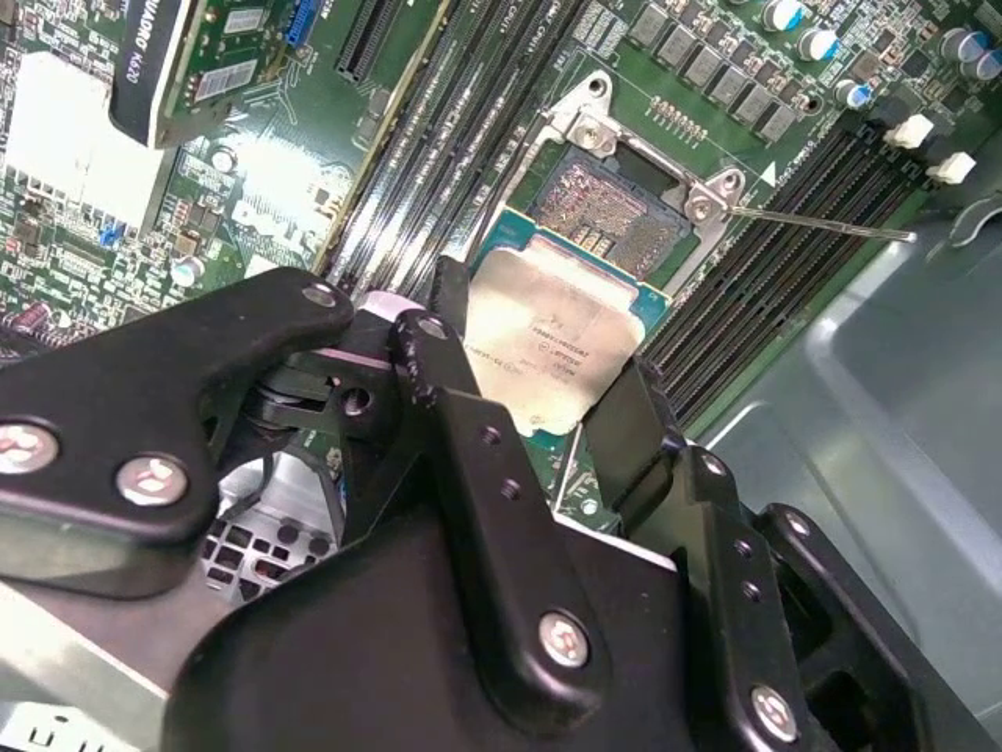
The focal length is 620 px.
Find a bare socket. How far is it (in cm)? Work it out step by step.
Position in the image: (619, 206)
Edge pixels: (549, 179), (671, 255)
Apparent size = √((671 − 549)² + (255 − 179)²) = 144 px
Physical size ≈ 5.2 cm
Depth = focal length × physical size ÷ apparent size = 620 × 5.2 ÷ 144 = 22.4 cm
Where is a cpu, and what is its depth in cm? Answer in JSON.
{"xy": [556, 353], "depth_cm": 14.7}
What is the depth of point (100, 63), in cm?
19.1
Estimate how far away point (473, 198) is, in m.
0.212
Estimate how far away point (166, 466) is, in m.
0.062
